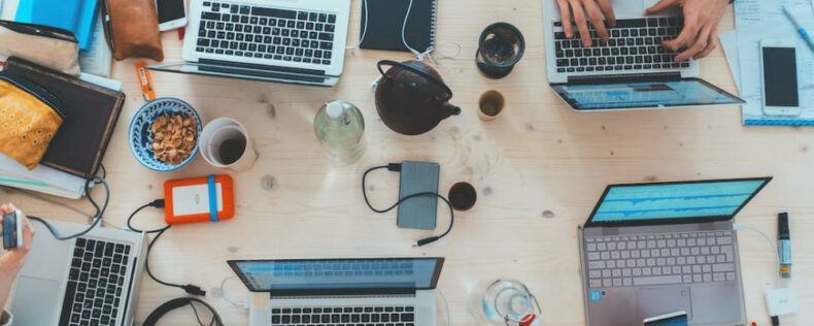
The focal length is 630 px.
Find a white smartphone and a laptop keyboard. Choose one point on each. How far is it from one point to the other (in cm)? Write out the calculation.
White smartphone: pixel (780, 77), depth ≈ 116.0 cm
Laptop keyboard: pixel (660, 259), depth ≈ 110.6 cm
Gap in the image plane ≈ 40.6 cm
Depth gap = 116.0 − 110.6 = 5.4 cm
Distance = √(gap in the image plane² + depth gap²) = √(40.6² + 5.4²) = 41.0 cm
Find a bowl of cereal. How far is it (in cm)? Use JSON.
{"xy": [165, 134], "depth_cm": 109.3}
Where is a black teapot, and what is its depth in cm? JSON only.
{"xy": [412, 97], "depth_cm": 98.7}
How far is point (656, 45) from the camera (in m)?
1.126
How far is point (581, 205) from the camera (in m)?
1.132
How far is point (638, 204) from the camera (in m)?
1.051
